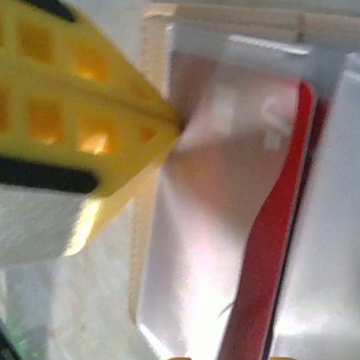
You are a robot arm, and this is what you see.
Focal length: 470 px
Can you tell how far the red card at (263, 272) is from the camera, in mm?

103 mm

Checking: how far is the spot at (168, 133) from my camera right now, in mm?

118 mm

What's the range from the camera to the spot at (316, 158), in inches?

3.6 in

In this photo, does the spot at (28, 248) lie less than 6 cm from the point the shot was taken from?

no

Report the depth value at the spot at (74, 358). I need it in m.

0.254 m

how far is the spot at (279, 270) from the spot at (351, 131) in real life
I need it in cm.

3.5 cm

